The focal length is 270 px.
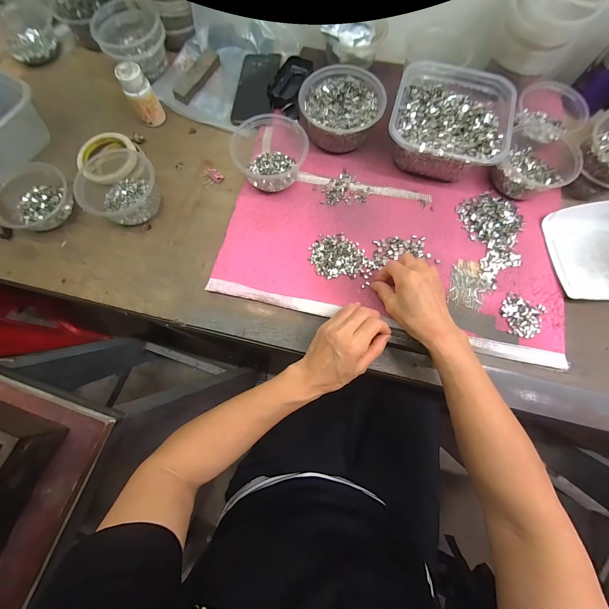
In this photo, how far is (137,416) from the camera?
1.615 ft

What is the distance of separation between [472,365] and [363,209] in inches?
11.04

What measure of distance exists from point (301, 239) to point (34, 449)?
0.458 m

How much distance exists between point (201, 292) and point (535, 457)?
0.455 m

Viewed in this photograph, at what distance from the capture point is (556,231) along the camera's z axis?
0.434 meters

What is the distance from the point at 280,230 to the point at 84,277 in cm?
31.8

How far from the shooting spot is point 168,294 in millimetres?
429

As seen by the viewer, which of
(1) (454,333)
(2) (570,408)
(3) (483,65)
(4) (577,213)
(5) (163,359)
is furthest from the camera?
(5) (163,359)

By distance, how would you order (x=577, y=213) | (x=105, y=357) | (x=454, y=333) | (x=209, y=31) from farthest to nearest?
(x=105, y=357) → (x=209, y=31) → (x=577, y=213) → (x=454, y=333)

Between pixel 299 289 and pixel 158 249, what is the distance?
0.244 m

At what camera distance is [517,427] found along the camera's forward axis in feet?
0.963

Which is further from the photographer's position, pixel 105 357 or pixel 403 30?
pixel 105 357

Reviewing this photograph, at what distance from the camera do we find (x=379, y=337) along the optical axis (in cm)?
36.1

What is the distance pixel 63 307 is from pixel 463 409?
119.3 centimetres

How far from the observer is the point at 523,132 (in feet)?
1.508

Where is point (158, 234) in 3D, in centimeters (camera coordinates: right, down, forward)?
(-24.1, -11.6, 45.5)

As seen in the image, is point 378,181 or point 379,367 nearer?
point 379,367

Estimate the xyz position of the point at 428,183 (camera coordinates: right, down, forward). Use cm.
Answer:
(21.0, -20.5, 46.5)

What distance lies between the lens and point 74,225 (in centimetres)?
45.2

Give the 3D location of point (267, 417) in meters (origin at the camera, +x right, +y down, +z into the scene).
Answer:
(-0.046, 0.143, 0.346)

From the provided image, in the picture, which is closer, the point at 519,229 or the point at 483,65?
the point at 519,229

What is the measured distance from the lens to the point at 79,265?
439mm

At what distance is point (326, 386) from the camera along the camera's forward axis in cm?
33.8
